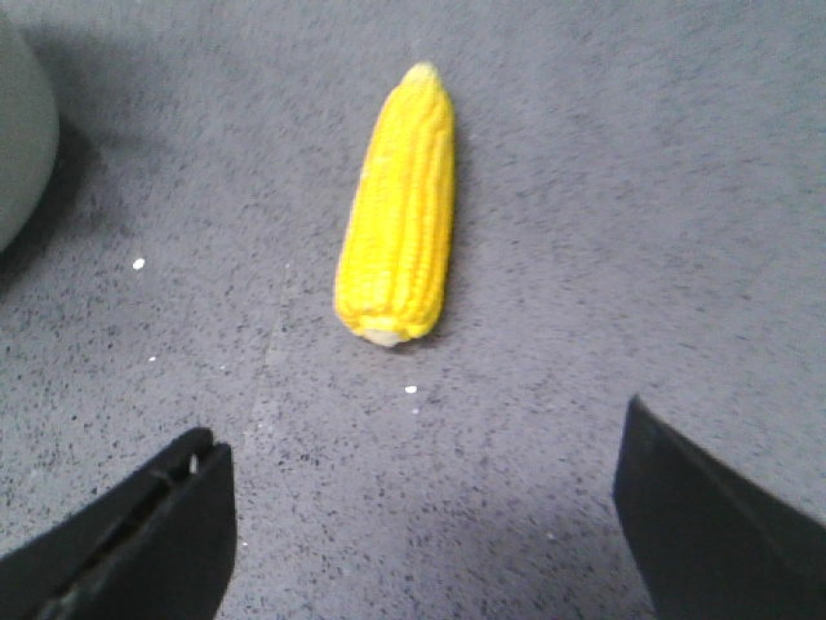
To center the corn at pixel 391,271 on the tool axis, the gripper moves 12 millimetres left and 20 millimetres down.
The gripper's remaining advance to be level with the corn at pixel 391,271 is 175 millimetres.
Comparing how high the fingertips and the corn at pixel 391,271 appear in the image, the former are lower.
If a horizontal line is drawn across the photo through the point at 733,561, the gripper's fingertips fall above it.
